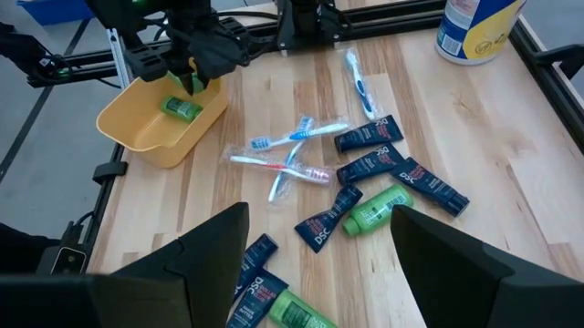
which direction should the gripper slide sideways so it gets farther from the green bottle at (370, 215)?
=> left
Is the navy tube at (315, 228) past the 0.74m mark from the gripper's fingertips when measured in a straight line?
=> no
If the gripper were moved 0.11m forward, would its fingertips pass beyond the green bottle?
=> no
